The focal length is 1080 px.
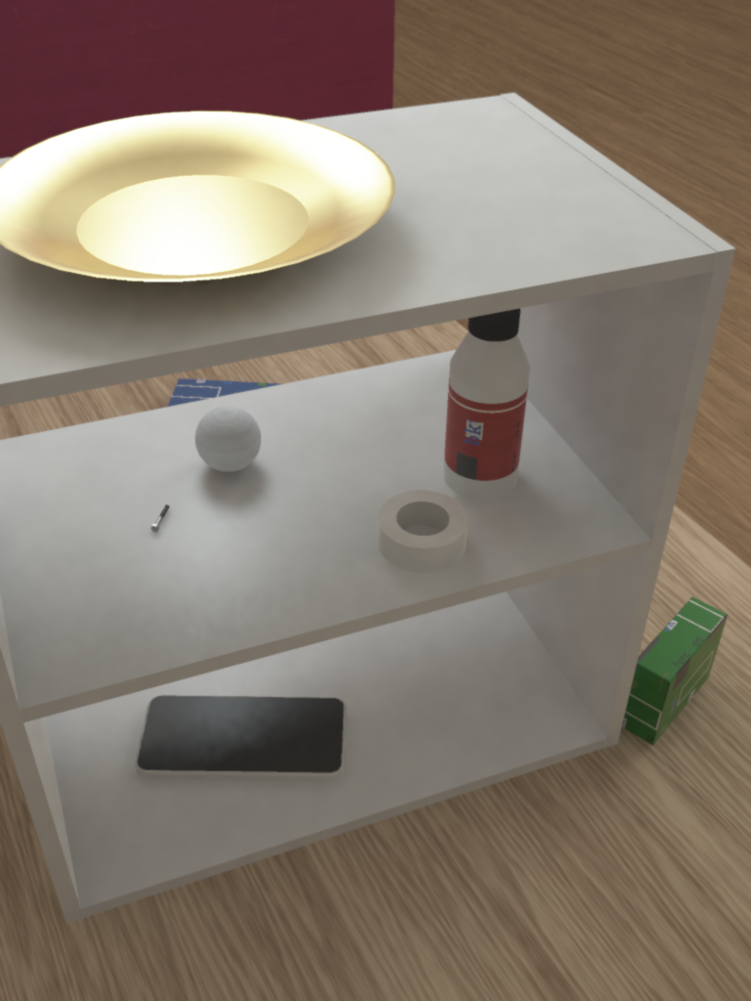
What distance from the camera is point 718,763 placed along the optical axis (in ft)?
2.546

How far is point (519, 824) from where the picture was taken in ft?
2.412

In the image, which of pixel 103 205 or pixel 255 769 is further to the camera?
pixel 255 769

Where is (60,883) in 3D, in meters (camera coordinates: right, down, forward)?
(-0.190, 0.231, 0.649)

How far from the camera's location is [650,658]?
760 millimetres

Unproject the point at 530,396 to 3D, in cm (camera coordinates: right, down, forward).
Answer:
(11.1, -7.5, 77.2)

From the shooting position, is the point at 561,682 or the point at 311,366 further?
the point at 311,366

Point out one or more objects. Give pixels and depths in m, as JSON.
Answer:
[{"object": "plate", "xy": [190, 196], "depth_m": 0.574}, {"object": "phone", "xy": [242, 738], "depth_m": 0.766}]

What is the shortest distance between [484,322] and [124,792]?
0.402m

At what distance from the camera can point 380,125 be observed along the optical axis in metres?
0.670

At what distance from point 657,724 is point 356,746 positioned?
0.217 meters

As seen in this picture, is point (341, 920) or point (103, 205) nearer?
point (103, 205)

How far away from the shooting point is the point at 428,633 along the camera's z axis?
859 millimetres

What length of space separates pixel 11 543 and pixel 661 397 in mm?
394

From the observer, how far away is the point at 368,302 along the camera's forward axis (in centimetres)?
49.5

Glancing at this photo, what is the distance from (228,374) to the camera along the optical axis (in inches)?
46.10

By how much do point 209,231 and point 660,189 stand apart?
2.894 meters

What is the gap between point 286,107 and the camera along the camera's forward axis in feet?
3.950
